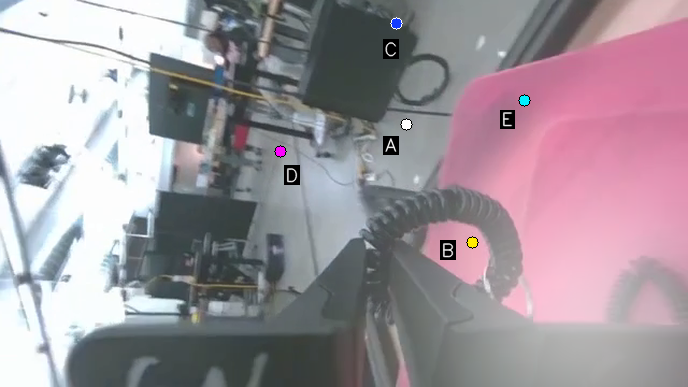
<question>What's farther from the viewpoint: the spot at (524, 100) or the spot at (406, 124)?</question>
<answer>the spot at (406, 124)</answer>
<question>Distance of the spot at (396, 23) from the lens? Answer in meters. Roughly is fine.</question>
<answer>around 2.0 m</answer>
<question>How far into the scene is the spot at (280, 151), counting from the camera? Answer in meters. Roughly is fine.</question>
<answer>around 4.8 m</answer>
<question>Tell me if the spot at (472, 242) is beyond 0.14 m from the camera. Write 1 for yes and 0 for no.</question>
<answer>1</answer>
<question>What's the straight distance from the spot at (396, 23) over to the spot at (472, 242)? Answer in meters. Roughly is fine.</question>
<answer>around 2.0 m</answer>
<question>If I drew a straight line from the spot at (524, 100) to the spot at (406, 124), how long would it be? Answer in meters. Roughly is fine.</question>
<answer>around 1.9 m</answer>
